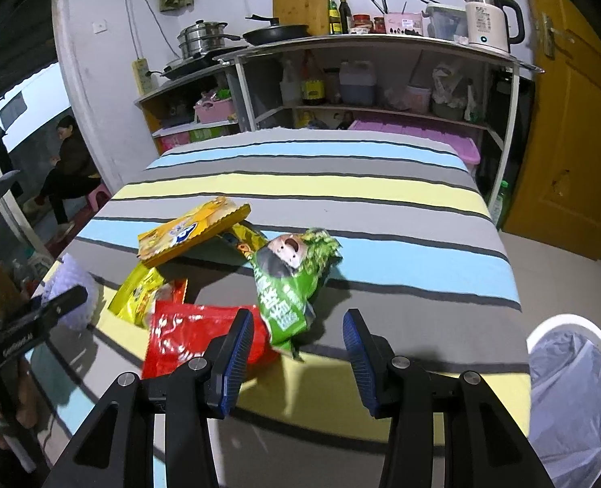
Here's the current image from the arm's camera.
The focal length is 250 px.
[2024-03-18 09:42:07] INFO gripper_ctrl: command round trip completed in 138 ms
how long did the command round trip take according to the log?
the log says it took 138 ms.
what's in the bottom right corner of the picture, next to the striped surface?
it's a white bin lined with a plastic bag.
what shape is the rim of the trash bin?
the rim of the bin is round.
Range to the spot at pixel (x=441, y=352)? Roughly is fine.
~0.12 m
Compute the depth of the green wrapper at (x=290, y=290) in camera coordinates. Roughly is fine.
~0.13 m
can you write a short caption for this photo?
a robot gripper reaches toward a pile of colorful snack packets on a striped surface.
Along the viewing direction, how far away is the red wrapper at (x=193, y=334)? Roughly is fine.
~0.14 m
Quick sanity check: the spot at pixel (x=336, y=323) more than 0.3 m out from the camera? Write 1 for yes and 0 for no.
0
